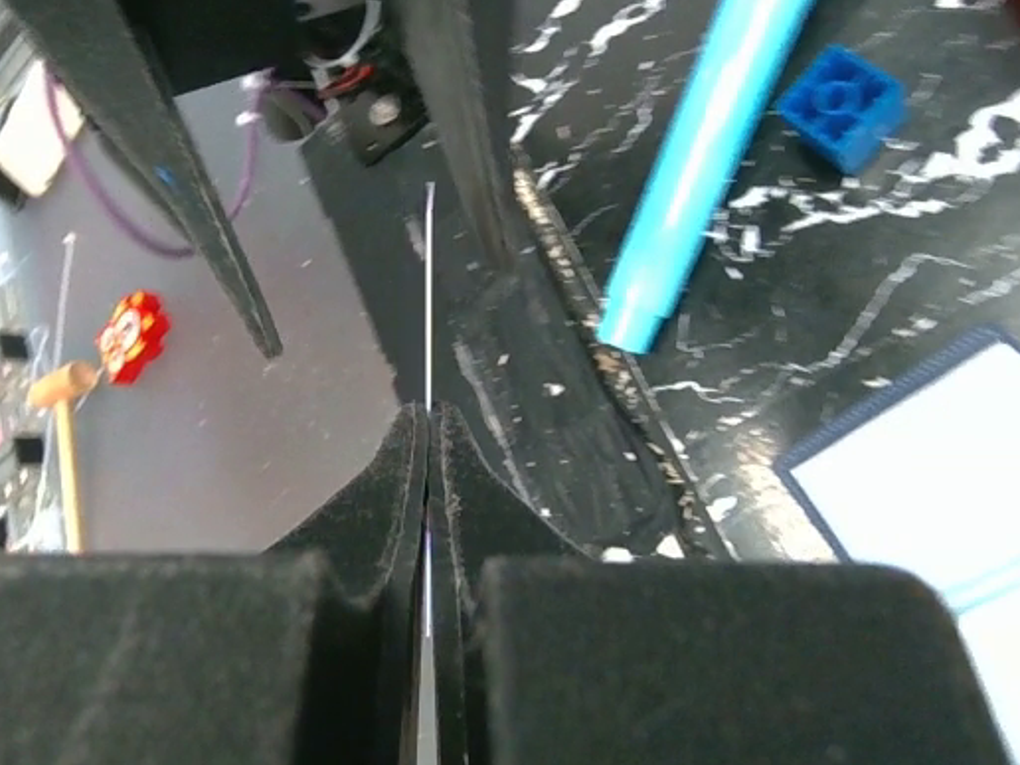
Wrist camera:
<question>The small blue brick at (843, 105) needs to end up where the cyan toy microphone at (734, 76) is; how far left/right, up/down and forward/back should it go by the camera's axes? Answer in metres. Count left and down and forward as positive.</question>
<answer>(0.034, -0.020, 0.027)</answer>
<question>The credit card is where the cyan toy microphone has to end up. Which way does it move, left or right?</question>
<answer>left</answer>
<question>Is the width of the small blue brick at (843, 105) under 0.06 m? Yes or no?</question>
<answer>Yes.</answer>
